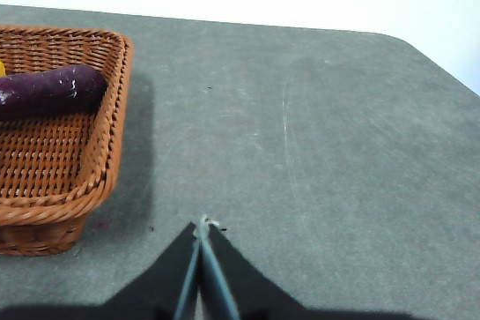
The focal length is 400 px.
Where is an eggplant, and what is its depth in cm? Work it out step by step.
Pixel: (68, 89)
Opposite edges: (9, 75), (14, 119)
Apparent size = √((14 − 9)² + (119 − 75)²) = 44 px
Real size ≈ 3.6 cm
Distance from the camera = focal length × real size / apparent size = 400 × 3.6 / 44 = 32.7 cm
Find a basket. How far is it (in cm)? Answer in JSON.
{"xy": [40, 172], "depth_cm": 31.5}
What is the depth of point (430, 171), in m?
0.378
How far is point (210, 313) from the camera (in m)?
0.105
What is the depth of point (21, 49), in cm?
41.9
